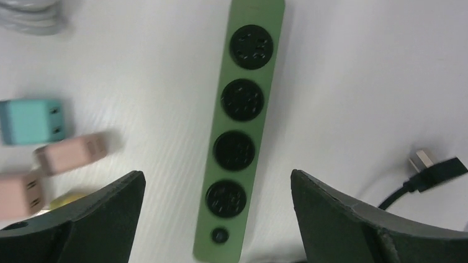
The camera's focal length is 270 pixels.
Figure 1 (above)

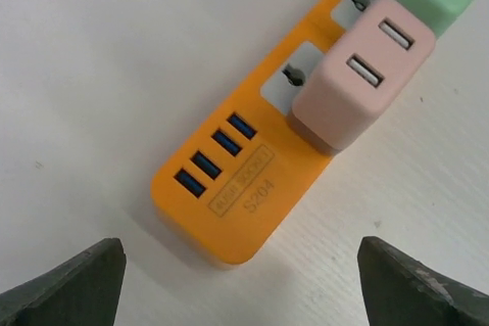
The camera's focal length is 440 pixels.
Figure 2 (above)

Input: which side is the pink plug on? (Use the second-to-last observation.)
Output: Left
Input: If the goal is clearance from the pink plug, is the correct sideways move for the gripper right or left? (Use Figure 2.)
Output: Left
